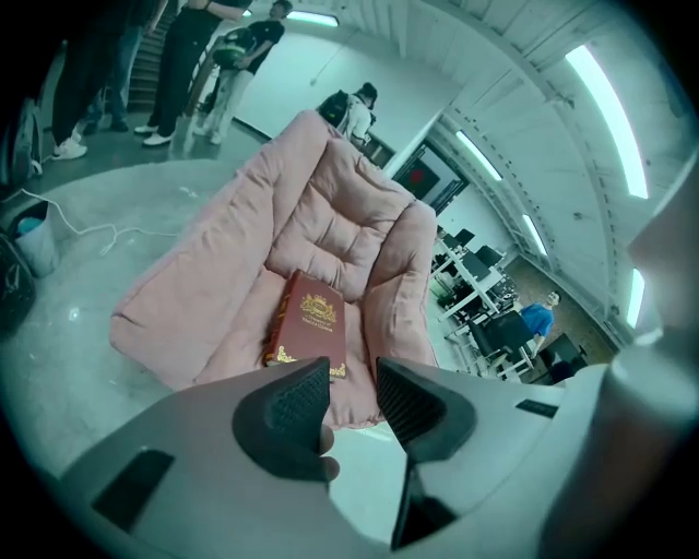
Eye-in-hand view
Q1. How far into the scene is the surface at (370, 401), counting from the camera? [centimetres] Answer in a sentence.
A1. From the lens, the surface at (370, 401) is about 34.7 centimetres away.

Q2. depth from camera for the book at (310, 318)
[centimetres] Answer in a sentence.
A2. The distance from the camera to the book at (310, 318) is 38.1 centimetres.

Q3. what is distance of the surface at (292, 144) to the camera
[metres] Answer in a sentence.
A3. Seen from the camera, the surface at (292, 144) lies at a depth of 0.342 metres.

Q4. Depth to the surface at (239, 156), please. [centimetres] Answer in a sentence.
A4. The range from the camera to the surface at (239, 156) is 136.9 centimetres.

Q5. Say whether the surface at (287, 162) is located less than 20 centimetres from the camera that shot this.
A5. no

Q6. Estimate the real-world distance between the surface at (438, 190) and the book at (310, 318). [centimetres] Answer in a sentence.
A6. The surface at (438, 190) and the book at (310, 318) sit about 500.3 centimetres from each other.

